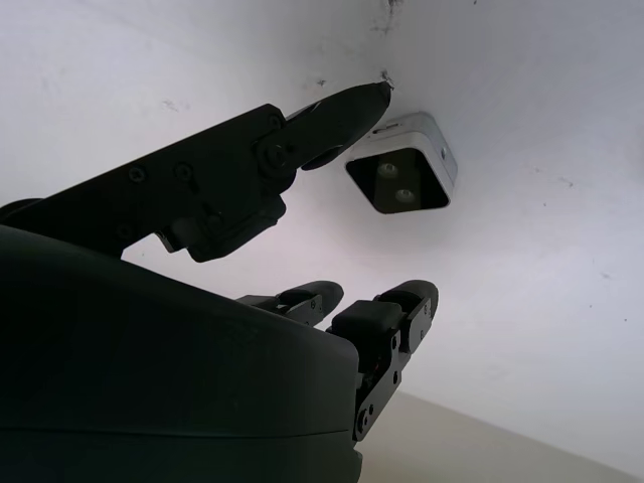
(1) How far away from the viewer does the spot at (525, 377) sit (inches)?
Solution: ~14.5 inches
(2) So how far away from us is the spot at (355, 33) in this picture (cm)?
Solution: ~16.5 centimeters
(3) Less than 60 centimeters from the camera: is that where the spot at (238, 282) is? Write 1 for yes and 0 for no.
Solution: 1
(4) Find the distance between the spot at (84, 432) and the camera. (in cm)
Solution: ~5.0 centimeters
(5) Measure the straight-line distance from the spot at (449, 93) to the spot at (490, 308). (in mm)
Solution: ~175 millimeters
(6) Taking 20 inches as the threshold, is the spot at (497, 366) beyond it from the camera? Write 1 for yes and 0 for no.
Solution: 0
